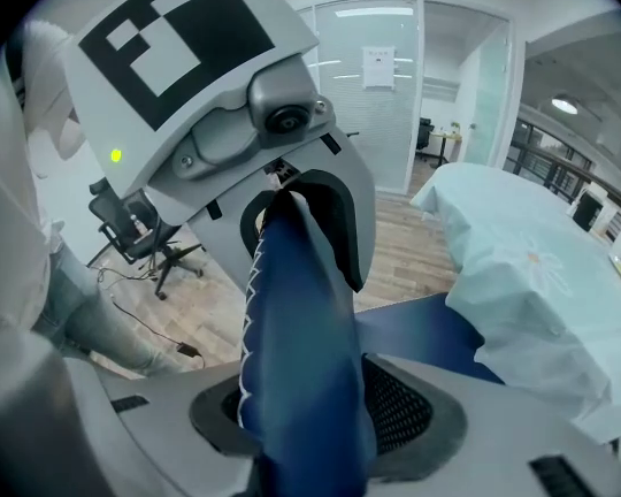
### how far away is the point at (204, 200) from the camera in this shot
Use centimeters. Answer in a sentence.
From where the picture was taken, the point at (204, 200) is about 8.0 cm away.

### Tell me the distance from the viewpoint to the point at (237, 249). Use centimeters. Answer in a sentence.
The camera is separated from the point at (237, 249) by 9.3 cm.

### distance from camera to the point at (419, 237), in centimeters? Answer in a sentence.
The camera sees the point at (419, 237) at a depth of 133.9 cm.

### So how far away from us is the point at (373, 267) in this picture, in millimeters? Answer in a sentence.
Seen from the camera, the point at (373, 267) lies at a depth of 1149 mm.

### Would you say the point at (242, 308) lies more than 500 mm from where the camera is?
Yep

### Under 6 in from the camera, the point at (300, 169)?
Yep

